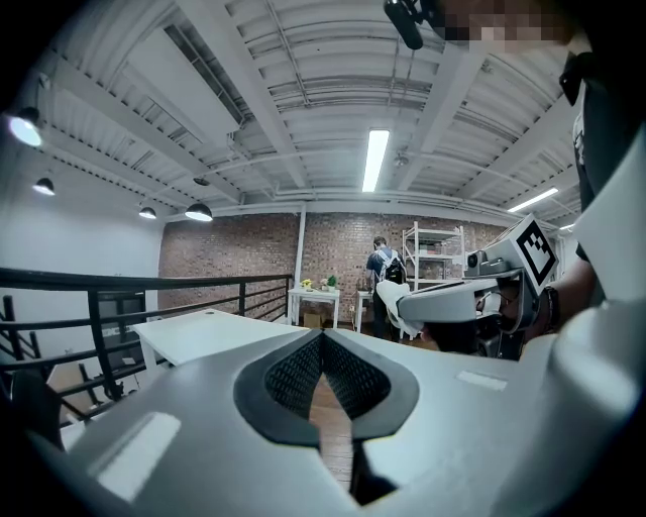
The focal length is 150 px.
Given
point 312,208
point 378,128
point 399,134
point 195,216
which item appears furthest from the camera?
point 312,208

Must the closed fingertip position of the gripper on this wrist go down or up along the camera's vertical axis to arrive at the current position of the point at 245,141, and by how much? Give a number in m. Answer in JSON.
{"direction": "up", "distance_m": 1.818}

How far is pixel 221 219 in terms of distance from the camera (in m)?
3.691

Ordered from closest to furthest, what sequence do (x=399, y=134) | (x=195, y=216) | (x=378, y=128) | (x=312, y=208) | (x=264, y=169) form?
(x=378, y=128)
(x=399, y=134)
(x=195, y=216)
(x=264, y=169)
(x=312, y=208)

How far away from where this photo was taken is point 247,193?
3650 millimetres

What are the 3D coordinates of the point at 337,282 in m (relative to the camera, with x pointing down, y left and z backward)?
(0.563, -0.310, -3.087)

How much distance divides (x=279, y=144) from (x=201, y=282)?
6.103ft

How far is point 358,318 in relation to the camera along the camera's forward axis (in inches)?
94.27

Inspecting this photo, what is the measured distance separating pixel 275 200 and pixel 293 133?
1828 mm

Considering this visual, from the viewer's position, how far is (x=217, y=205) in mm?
3807

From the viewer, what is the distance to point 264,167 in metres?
2.590

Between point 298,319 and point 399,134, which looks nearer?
point 399,134

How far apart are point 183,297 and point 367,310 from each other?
5.283 meters

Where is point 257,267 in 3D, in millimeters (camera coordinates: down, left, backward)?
(284, 1497, -3369)

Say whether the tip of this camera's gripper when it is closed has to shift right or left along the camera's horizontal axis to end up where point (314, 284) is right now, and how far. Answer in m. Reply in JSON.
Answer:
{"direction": "left", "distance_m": 0.178}

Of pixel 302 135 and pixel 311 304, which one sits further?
pixel 311 304

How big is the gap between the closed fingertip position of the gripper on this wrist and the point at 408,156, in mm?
2616

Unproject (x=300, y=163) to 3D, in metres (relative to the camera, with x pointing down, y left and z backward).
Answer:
(-1.611, 0.389, -2.422)

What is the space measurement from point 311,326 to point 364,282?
1.353 meters

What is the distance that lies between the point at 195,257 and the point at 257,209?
2464 mm

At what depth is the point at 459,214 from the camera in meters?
2.809

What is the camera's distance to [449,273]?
106.83 inches

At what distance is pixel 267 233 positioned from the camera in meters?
3.422

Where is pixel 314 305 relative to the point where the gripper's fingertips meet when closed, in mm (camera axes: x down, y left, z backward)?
(1001, 176, -2963)

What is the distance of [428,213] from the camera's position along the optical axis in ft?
9.642

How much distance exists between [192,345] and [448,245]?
162.58 inches

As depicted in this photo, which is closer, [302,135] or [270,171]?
[302,135]
